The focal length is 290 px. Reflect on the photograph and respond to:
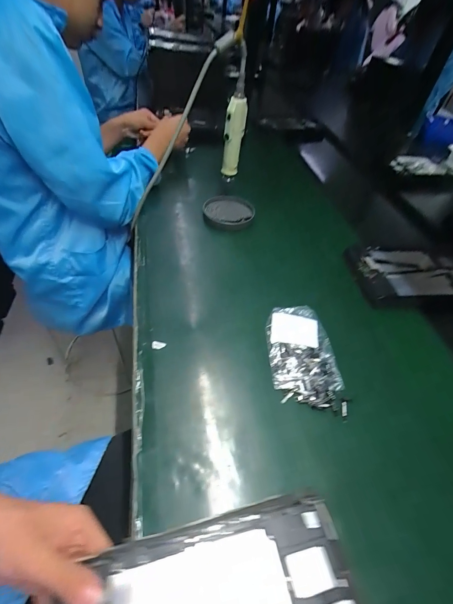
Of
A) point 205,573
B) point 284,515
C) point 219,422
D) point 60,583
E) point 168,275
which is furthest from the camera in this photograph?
point 168,275

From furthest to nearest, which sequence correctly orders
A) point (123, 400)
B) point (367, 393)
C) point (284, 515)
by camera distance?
point (123, 400), point (367, 393), point (284, 515)

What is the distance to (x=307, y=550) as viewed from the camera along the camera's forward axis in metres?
0.270

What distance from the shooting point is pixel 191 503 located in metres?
0.305

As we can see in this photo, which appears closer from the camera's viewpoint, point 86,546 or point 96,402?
point 86,546

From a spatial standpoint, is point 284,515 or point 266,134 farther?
point 266,134

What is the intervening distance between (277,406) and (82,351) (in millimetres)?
1028

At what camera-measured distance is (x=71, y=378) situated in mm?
1150

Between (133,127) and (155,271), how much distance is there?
53.0 centimetres

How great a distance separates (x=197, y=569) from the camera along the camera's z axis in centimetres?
25.1

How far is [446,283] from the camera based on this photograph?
1.887ft

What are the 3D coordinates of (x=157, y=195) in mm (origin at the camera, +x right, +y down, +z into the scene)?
(-173, -266, 736)

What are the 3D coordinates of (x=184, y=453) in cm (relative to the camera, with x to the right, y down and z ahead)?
(-4.8, 17.3, 33.7)

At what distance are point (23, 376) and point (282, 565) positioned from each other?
1.228 metres

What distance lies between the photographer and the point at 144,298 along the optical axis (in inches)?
19.59

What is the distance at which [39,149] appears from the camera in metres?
0.519

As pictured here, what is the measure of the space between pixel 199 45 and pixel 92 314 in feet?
3.385

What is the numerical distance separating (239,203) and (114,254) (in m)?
0.313

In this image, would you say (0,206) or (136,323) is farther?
(0,206)

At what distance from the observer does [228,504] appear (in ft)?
1.008

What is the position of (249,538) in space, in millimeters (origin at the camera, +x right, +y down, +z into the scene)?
(21, 217, 270)

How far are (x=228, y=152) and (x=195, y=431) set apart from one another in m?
0.544

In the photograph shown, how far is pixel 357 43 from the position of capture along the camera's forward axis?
1.874 metres
